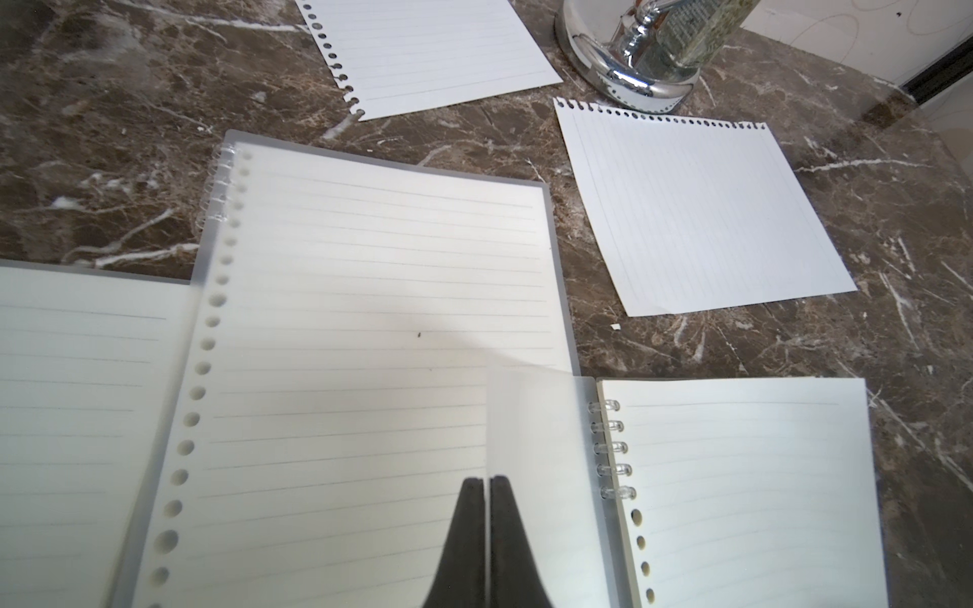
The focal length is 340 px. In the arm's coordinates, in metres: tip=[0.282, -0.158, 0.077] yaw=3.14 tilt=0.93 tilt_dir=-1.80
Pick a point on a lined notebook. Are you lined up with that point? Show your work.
Lined notebook: at (92, 347)
Going straight down, the gripper lands at: (441, 486)
Error right in the image ≈ -0.144 m
Error up in the image ≈ 0.049 m
Image right, in the arm's axes = (cos(yaw), sin(yaw)) = (cos(3.14), sin(3.14)) = (-1.000, 0.002)
Image up, in the arm's axes = (-sin(yaw), cos(yaw)) = (-0.002, -1.000)
Move = error right × image right + error up × image up = -0.144 × (-1.000, 0.002) + 0.049 × (-0.002, -1.000) = (0.144, -0.049) m
New position = tip + move = (0.282, -0.158) + (0.144, -0.049) = (0.426, -0.207) m
Distance to move = √(0.144² + (-0.049)²) = 0.152 m
Lined up (within 0.02 m)? 0.152 ≥ 0.02, so no
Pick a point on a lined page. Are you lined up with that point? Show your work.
Lined page: at (413, 55)
Going straight down, the gripper lands at: (441, 486)
Error right in the image ≈ -0.033 m
Error up in the image ≈ 0.267 m
Image right, in the arm's axes = (cos(yaw), sin(yaw)) = (cos(3.14), sin(3.14)) = (-1.000, 0.002)
Image up, in the arm's axes = (-sin(yaw), cos(yaw)) = (-0.002, -1.000)
Move = error right × image right + error up × image up = -0.033 × (-1.000, 0.002) + 0.267 × (-0.002, -1.000) = (0.032, -0.267) m
New position = tip + move = (0.282, -0.158) + (0.032, -0.267) = (0.314, -0.425) m
Distance to move = √(0.032² + (-0.267)²) = 0.269 m
Lined up (within 0.02 m)? 0.269 ≥ 0.02, so no
